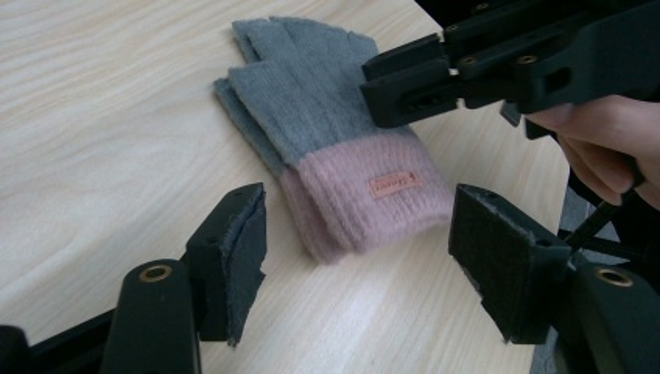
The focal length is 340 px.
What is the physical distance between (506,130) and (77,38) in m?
0.319

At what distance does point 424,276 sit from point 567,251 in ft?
0.448

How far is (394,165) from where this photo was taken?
0.183m

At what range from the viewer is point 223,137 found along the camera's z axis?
0.587ft

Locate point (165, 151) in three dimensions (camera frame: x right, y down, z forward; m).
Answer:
(-0.079, -0.017, 0.163)

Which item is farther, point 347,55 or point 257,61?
point 347,55

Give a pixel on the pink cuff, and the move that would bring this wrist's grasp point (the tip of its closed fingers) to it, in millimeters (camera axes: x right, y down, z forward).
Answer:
[366, 194], offset (9, -4, 57)

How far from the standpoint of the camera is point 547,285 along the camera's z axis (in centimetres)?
7.0

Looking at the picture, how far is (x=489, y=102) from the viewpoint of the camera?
133 mm

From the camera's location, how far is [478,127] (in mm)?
288

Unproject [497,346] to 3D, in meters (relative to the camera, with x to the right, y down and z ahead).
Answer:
(0.100, 0.095, 0.201)

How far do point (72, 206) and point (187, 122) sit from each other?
64mm

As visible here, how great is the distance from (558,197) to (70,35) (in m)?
0.365

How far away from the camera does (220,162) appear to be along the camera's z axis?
0.173 metres

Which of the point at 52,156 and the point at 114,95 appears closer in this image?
the point at 52,156

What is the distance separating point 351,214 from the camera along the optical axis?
164 mm

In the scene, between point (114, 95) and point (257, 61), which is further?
point (257, 61)

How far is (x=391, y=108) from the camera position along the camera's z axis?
0.500 feet
